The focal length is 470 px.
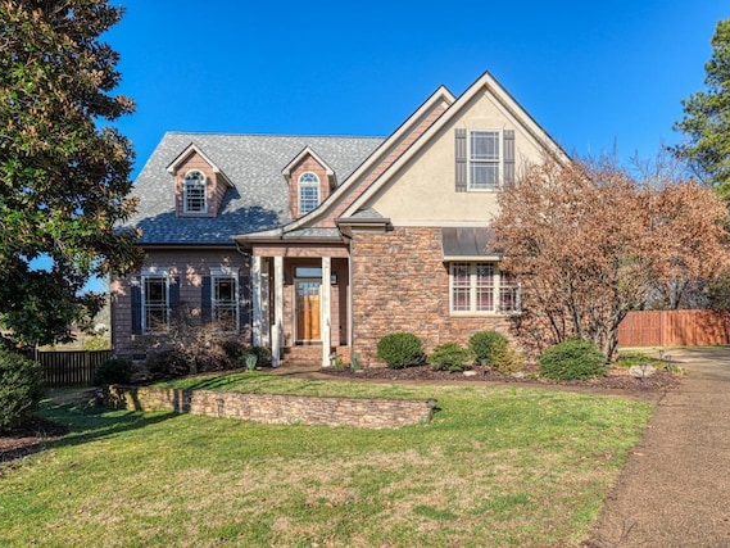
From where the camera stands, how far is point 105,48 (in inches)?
457

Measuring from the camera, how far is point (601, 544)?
148 inches

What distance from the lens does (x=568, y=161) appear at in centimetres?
1277

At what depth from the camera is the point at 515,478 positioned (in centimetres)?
517

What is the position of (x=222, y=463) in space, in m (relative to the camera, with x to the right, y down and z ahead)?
(-1.89, 2.53, 6.31)

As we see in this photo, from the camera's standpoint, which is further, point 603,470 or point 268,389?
point 268,389

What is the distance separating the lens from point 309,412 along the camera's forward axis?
29.6 feet

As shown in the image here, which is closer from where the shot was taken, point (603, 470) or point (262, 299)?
point (603, 470)

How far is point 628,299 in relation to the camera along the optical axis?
450 inches

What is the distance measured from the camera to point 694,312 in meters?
23.8

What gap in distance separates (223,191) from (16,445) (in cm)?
1153

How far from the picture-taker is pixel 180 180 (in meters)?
16.7

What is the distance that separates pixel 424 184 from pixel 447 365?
5270 millimetres

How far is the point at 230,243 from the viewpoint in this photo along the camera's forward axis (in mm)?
15766

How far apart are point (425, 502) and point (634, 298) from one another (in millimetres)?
9146

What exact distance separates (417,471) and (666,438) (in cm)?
372

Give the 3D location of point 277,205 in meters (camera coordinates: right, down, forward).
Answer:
(-3.25, -2.54, 17.68)

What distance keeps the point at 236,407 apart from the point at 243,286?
23.1ft

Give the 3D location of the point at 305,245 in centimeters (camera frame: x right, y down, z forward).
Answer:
(-181, -87, 1456)

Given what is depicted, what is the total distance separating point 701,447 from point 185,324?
12.6m

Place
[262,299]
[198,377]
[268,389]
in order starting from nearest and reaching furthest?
[268,389]
[198,377]
[262,299]

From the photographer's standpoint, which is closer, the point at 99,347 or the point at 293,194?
the point at 293,194

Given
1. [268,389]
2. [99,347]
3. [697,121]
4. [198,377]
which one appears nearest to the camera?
[268,389]
